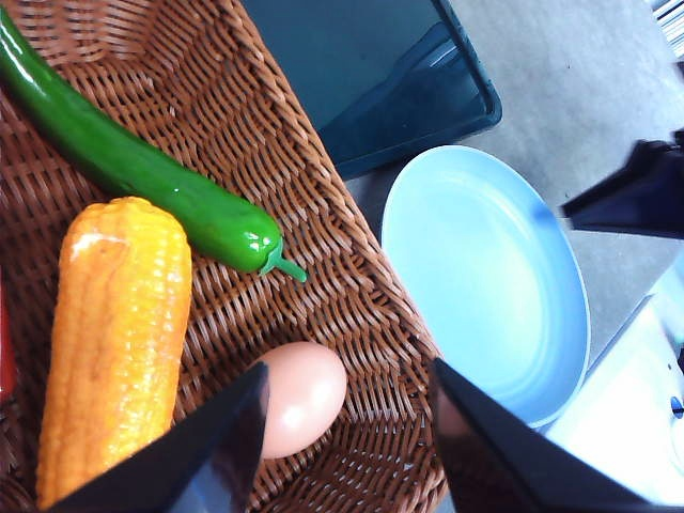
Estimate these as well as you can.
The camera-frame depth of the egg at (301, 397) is 20.7 cm.
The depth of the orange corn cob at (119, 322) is 17.1 cm.
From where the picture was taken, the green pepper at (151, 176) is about 21.6 cm away.
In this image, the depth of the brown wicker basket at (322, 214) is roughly 24.1 cm.
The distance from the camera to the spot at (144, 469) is 7.6 cm.
